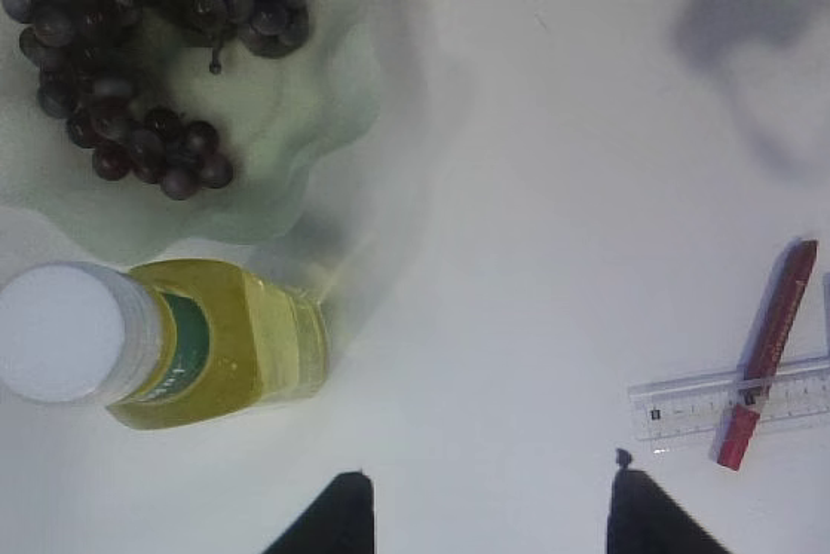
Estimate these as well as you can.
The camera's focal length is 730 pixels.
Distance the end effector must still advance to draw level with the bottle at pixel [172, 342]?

Close to 0.108m.

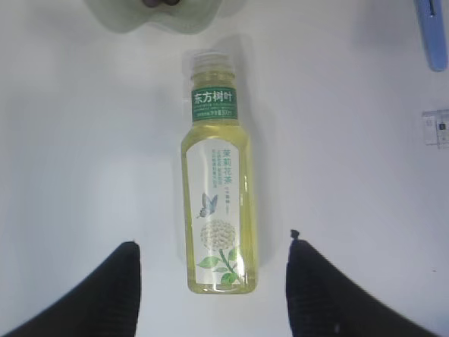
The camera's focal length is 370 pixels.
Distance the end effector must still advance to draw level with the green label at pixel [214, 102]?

Close to 0.218m.

